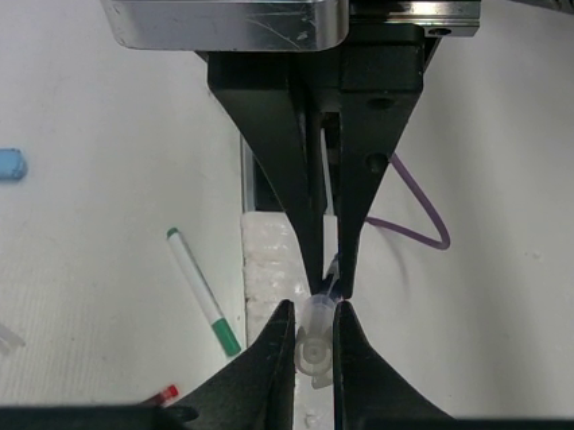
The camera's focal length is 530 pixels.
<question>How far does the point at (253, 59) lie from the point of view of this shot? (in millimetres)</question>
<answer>138 mm.</answer>
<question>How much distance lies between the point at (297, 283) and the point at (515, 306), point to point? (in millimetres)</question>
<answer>234 mm.</answer>
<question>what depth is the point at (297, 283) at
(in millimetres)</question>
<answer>475 mm.</answer>
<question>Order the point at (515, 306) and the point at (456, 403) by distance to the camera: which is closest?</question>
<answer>The point at (456, 403).</answer>
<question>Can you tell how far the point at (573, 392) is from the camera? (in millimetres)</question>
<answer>484 mm.</answer>
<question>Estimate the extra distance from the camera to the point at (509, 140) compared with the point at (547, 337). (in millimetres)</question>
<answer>133 mm.</answer>
